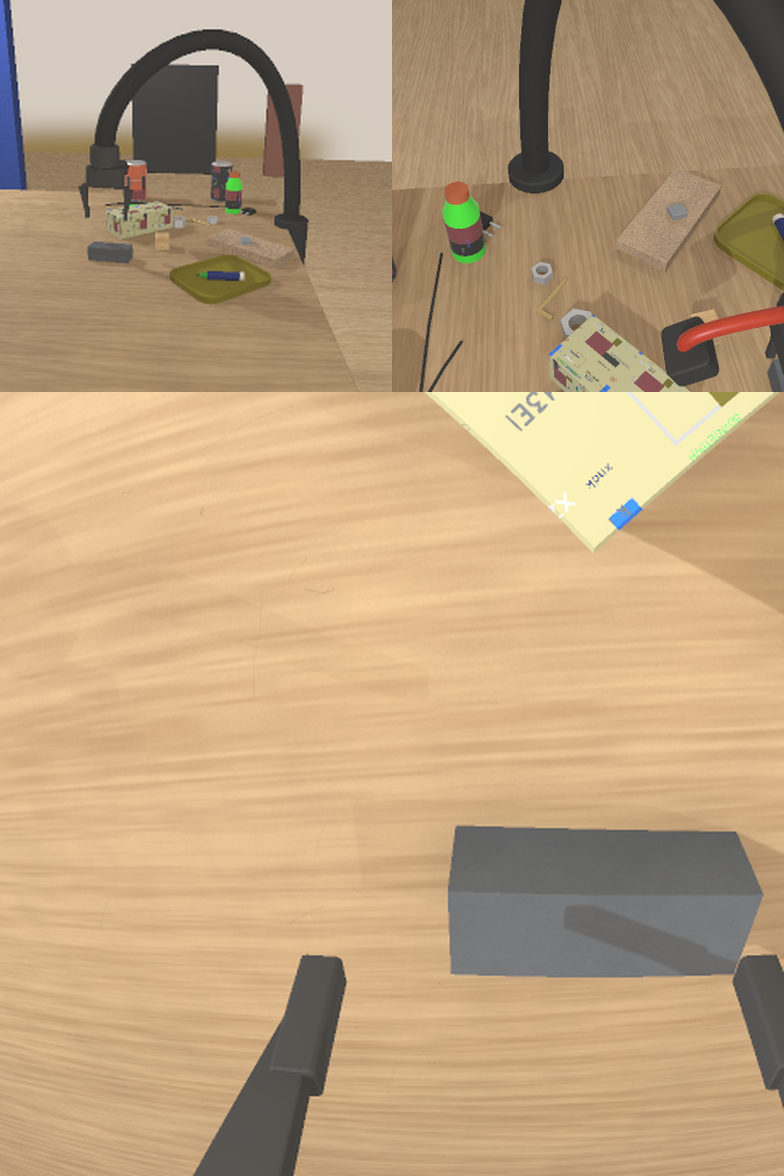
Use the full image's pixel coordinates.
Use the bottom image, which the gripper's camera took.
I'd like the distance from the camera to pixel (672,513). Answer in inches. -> ~5 inches
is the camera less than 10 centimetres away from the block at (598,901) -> No
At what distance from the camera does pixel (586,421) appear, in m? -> ~0.09 metres
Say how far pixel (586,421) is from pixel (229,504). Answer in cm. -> ~10 centimetres
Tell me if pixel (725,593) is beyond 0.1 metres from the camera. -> Yes
